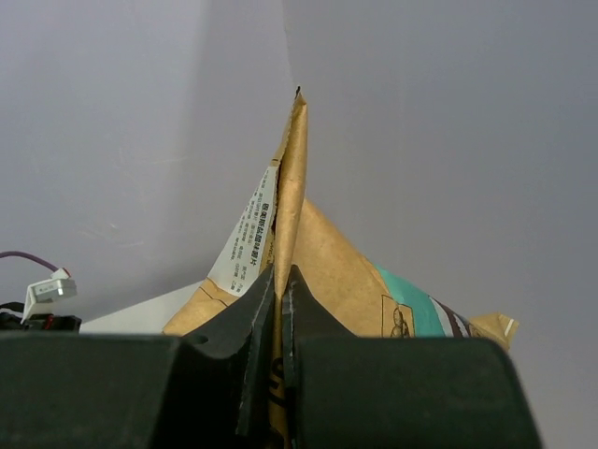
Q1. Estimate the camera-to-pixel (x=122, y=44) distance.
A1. Approx. 69.9 cm.

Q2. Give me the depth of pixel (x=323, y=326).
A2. Approx. 8.3 cm.

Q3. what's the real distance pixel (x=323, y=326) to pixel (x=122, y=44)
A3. Approx. 80.3 cm.

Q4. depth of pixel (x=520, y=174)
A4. Approx. 40.6 cm.

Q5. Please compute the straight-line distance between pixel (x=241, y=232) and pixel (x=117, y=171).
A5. Approx. 75.6 cm.

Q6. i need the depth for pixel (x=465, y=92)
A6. Approx. 44.3 cm.

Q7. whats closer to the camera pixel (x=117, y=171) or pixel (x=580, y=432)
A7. Pixel (x=580, y=432).

